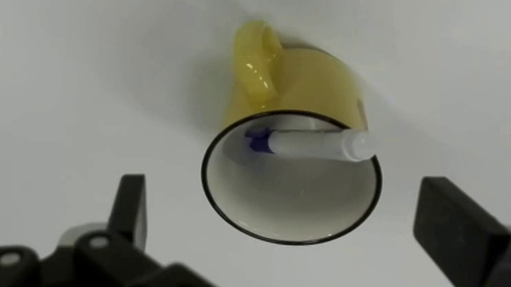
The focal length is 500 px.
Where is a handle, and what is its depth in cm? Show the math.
Position in the image: (255, 64)
Endpoints: (254, 106), (260, 20)
Span in pixels = √((260 − 254)² + (106 − 20)²) = 86 px
Actual span ≈ 4.7 cm
Distance from the camera = focal length × actual span / span in pixels = 500 × 4.7 / 86 = 27.3 cm
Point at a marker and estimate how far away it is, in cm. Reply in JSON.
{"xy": [310, 145], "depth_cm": 26.1}
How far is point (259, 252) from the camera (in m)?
0.442
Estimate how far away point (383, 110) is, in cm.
33.3
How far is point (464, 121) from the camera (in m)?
0.325
